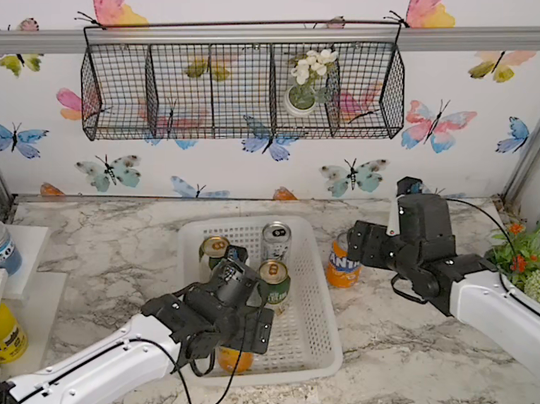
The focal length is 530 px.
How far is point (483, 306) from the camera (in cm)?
60.0
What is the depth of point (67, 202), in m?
1.256
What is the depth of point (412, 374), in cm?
96.2
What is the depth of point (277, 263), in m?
0.973
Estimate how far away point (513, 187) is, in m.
1.225
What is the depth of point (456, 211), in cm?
121.5
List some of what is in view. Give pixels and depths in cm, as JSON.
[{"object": "silver drink can", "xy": [276, 235], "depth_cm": 97.5}, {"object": "white flowers in vase", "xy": [310, 70], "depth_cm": 90.5}, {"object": "potted flower plant", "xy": [512, 253], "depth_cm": 92.6}]
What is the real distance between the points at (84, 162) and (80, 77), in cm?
32.4
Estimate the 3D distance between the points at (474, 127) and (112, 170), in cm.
78.8
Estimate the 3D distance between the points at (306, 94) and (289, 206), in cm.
31.9
